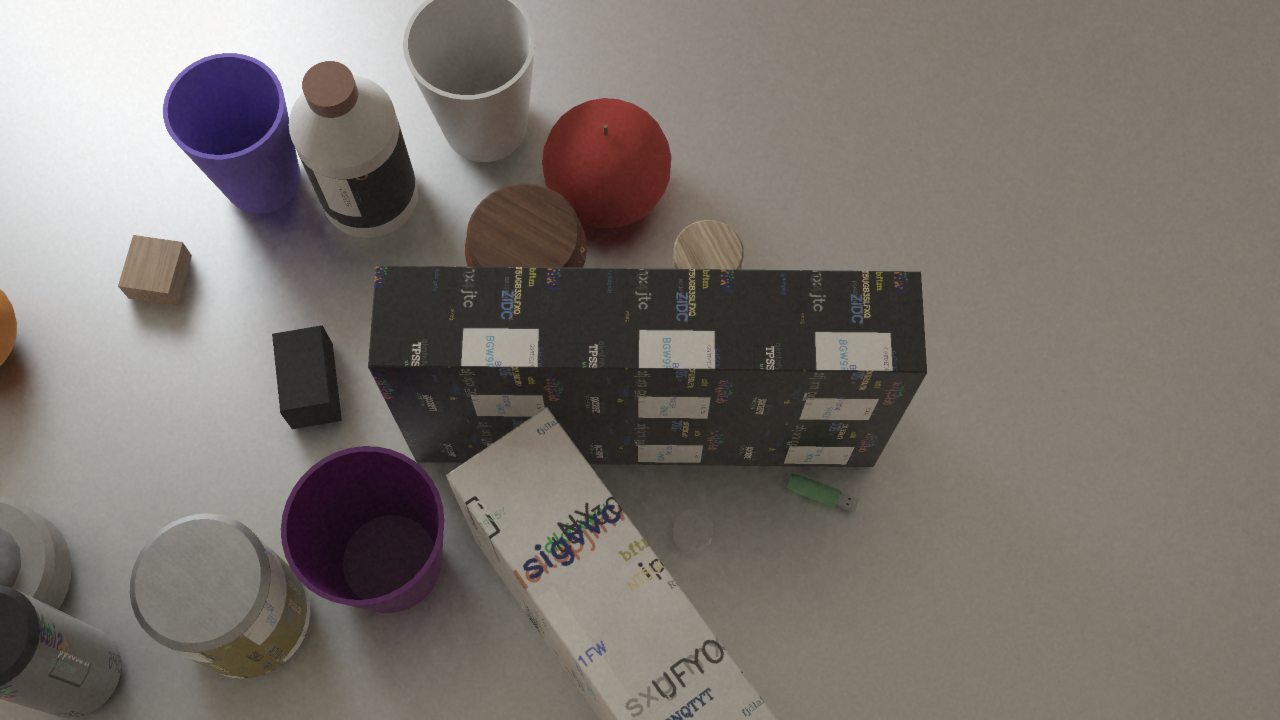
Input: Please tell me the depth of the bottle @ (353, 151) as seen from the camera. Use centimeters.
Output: 85.7
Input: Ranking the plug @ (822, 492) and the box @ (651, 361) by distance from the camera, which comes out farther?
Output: plug
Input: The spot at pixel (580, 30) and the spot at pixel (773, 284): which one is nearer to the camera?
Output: spot at pixel (773, 284)
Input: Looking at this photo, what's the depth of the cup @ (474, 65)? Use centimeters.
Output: 96.4
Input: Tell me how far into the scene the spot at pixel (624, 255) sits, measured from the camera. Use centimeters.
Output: 95.0
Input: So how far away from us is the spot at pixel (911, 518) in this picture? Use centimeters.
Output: 89.1
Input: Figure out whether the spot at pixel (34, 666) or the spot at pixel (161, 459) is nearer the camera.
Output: spot at pixel (34, 666)
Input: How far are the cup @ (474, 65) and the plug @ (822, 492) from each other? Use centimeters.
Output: 36.2
